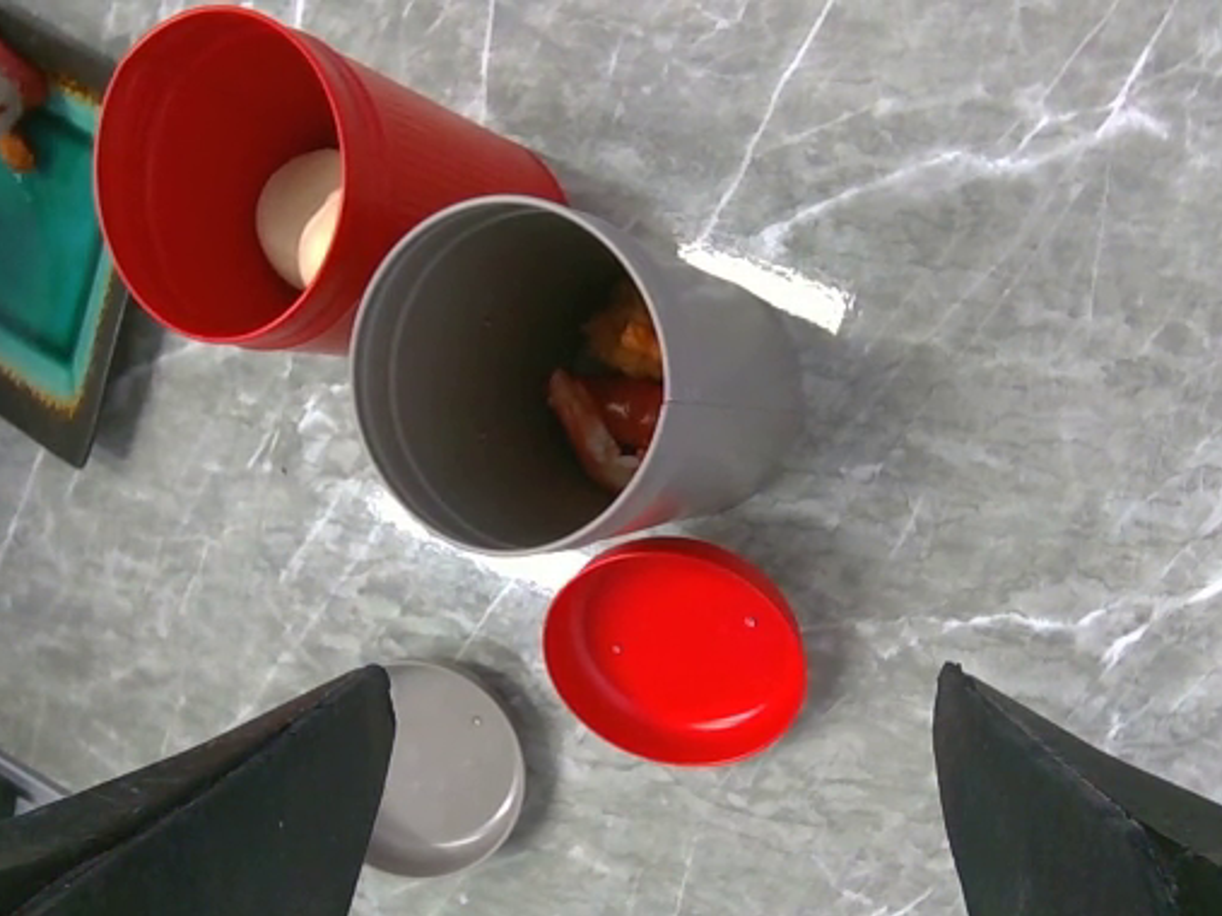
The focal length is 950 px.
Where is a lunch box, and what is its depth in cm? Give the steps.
Location: (186, 109)
Edges: (230, 344), (372, 73)
Apparent size = √((372 − 230)² + (344 − 73)²) = 306 px
Physical size ≈ 10.6 cm
Distance from the camera = focal length × physical size ÷ apparent size = 950 × 10.6 ÷ 306 = 32.9 cm
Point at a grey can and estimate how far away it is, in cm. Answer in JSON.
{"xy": [726, 367], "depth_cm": 30.2}
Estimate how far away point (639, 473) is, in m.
0.263
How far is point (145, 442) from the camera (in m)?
0.530
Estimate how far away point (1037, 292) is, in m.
0.363
